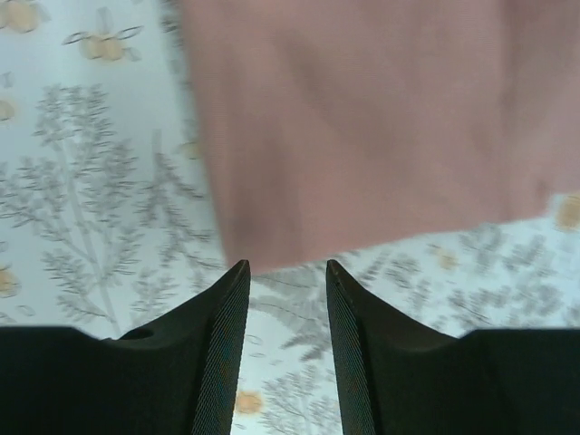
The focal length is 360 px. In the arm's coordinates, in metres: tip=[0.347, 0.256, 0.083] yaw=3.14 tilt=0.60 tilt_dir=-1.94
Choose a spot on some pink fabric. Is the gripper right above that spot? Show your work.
Pink fabric: pixel (365, 122)
Going straight down, the gripper lands at: (263, 222)
Offset right in the image ≈ 0.059 m
Offset up in the image ≈ 0.055 m
Image right, in the arm's axes = (cos(yaw), sin(yaw)) = (cos(3.14), sin(3.14)) = (-1.000, 0.002)
Image up, in the arm's axes = (-sin(yaw), cos(yaw)) = (-0.002, -1.000)
Move = offset right × image right + offset up × image up = 0.059 × (-1.000, 0.002) + 0.055 × (-0.002, -1.000) = (-0.059, -0.055) m
Goal = tip + move = (0.347, 0.256) + (-0.059, -0.055) = (0.288, 0.201) m
Length of the move = √((-0.059)² + (-0.055)²) = 0.081 m
Lined up (within 0.02 m)? 0.081 ≥ 0.02, so no
